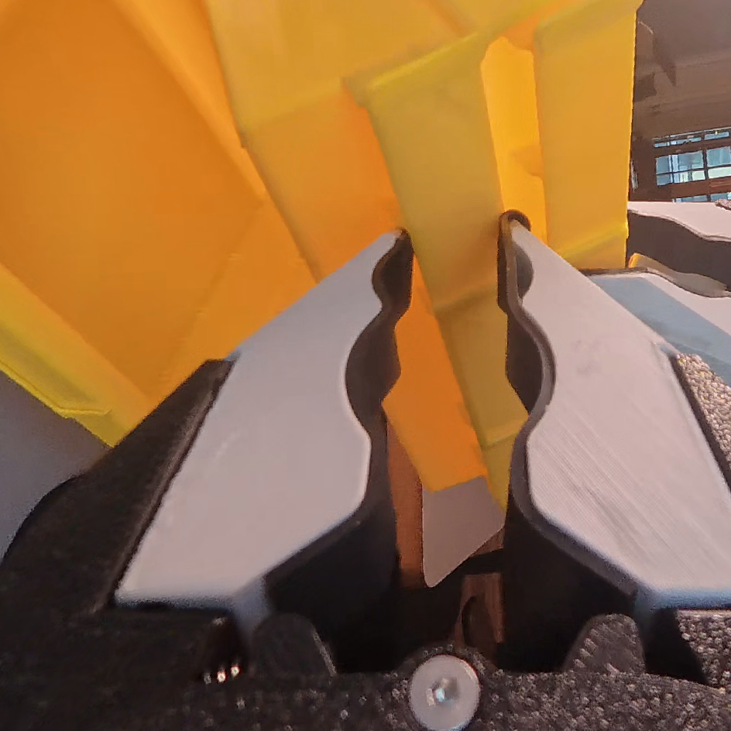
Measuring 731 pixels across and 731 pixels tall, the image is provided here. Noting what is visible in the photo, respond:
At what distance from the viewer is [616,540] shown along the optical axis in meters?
0.068

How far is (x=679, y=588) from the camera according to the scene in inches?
2.47

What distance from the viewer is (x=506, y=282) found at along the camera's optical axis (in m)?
0.121

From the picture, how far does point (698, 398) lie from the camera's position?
0.083 metres

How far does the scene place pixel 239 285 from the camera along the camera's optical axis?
1.214 feet

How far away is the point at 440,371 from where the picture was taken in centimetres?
18.2

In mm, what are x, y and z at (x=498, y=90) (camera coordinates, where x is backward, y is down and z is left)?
(-119, -57, -28)

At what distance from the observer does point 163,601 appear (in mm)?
70

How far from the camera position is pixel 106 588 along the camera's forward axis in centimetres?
7.2

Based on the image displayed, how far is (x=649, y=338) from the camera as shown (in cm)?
9.4
